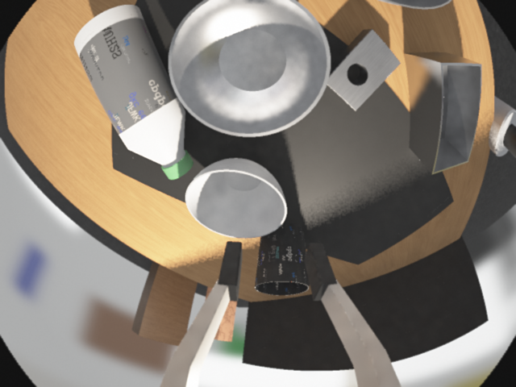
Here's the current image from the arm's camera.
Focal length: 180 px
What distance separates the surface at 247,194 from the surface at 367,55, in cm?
~19.3 cm.
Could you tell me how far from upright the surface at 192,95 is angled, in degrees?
~12°.
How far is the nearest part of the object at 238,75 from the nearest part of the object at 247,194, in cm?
~2.5 cm.
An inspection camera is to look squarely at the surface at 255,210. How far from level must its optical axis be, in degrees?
~32°.
